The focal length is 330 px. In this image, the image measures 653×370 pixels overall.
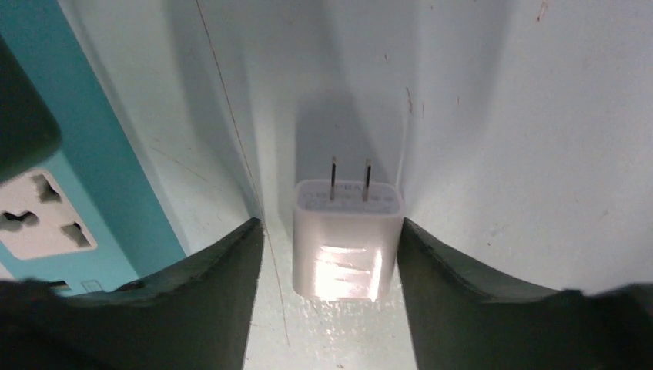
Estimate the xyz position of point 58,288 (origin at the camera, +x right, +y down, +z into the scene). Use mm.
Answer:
(-109, 41, 131)

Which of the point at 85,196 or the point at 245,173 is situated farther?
the point at 245,173

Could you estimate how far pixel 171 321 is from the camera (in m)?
0.067

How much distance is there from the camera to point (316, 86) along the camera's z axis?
0.121m

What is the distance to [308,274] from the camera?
133 mm

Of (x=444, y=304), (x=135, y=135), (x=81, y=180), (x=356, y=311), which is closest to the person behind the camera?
(x=444, y=304)

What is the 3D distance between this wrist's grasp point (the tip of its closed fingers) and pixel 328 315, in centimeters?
6.1

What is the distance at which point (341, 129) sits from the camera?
0.424 feet

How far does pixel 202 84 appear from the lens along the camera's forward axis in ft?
0.398

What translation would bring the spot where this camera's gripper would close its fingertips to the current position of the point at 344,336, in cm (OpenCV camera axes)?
(0.9, 6.8, 3.9)

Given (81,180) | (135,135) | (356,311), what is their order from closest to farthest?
(81,180) → (135,135) → (356,311)

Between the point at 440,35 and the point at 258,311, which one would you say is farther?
the point at 258,311

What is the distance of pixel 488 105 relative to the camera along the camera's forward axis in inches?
4.88

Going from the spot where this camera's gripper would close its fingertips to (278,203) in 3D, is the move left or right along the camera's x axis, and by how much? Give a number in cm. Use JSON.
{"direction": "left", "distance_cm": 2.2}

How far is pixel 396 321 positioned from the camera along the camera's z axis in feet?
0.595

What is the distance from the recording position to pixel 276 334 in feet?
0.617

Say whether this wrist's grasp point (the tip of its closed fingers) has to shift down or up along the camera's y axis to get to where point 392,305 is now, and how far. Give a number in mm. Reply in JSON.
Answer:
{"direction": "down", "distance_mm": 46}

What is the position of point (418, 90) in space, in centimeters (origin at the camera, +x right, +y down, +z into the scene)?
(3.3, -3.5, 12.1)

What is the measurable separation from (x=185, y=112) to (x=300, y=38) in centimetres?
5.2

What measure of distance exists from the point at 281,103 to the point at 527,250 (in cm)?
13.2

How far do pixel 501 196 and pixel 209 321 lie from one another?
4.87 inches

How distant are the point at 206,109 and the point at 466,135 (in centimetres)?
10.1

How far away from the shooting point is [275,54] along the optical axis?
0.116 metres

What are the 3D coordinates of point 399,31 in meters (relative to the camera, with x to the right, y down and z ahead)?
(0.024, -0.052, 0.112)

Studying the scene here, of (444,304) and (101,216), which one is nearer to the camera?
(444,304)
